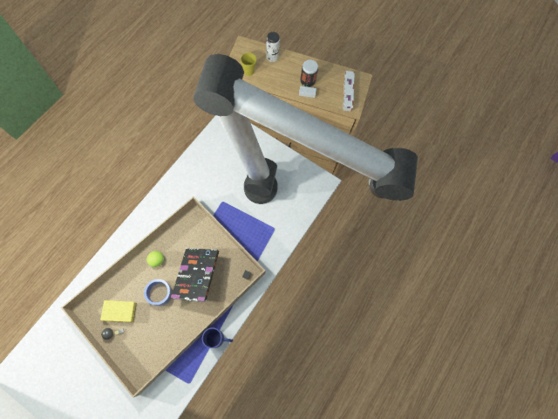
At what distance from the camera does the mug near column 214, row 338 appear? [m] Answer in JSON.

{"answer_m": 1.44}

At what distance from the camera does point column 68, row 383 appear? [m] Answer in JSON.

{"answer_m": 1.37}

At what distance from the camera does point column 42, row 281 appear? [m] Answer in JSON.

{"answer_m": 2.36}

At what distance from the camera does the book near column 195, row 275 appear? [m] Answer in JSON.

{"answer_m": 1.42}

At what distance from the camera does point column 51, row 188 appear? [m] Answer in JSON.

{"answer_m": 2.55}

